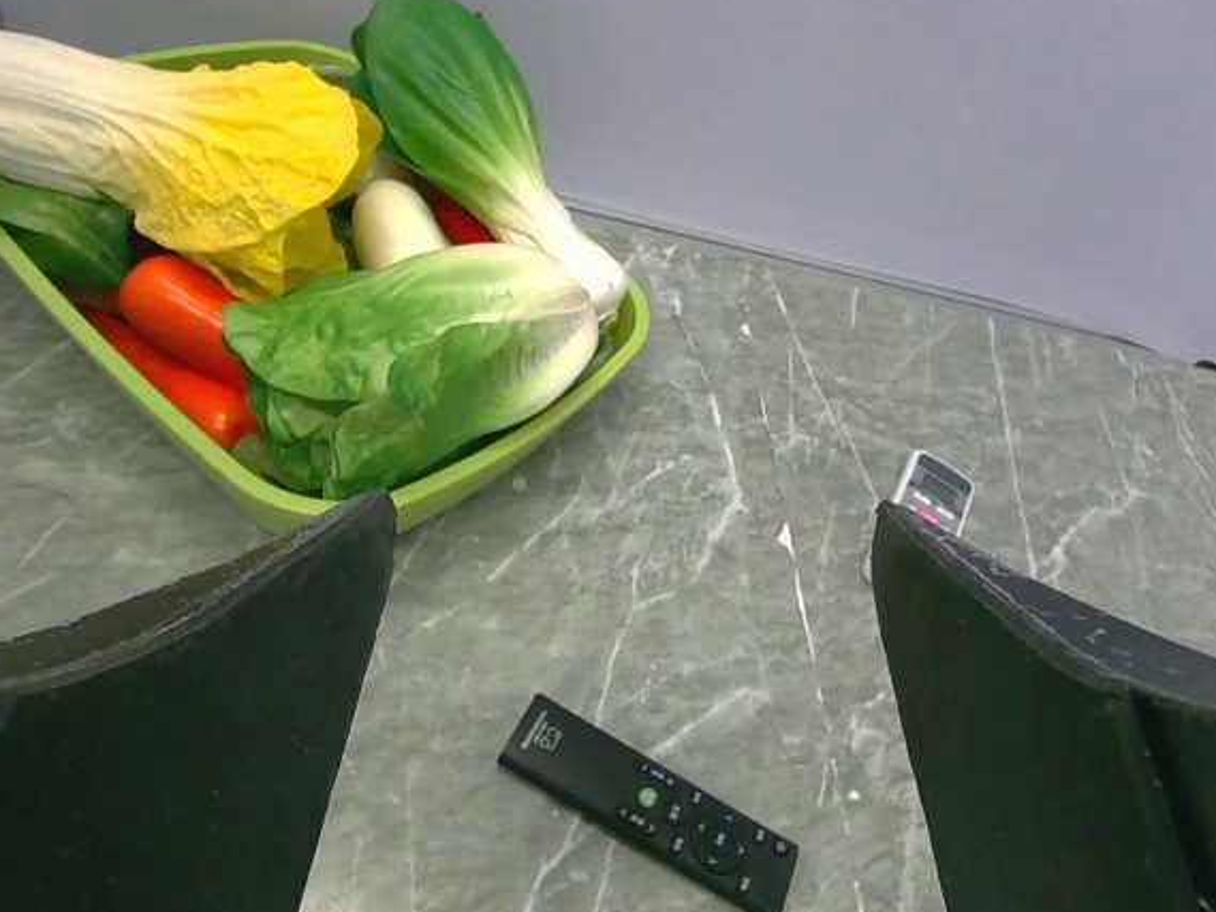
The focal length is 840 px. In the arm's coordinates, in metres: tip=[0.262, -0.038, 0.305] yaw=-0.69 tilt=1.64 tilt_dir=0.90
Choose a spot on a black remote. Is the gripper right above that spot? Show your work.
Black remote: pixel (669, 819)
Where the gripper would land: (417, 908)
Offset right in the picture ≈ 0.108 m
Offset up in the picture ≈ 0.045 m
Picture right, in the arm's axes = (cos(yaw), sin(yaw)) = (cos(-0.69), sin(-0.69)) = (0.771, -0.637)
Picture up, in the arm's axes = (-sin(yaw), cos(yaw)) = (0.637, 0.771)
Move = offset right × picture right + offset up × picture up = 0.108 × (0.771, -0.637) + 0.045 × (0.637, 0.771) = (0.112, -0.034) m
Target = tip + move = (0.262, -0.038) + (0.112, -0.034) = (0.374, -0.072) m
Length of the move = √(0.112² + (-0.034)²) = 0.117 m
Lined up (within 0.02 m)? 0.117 ≥ 0.02, so no
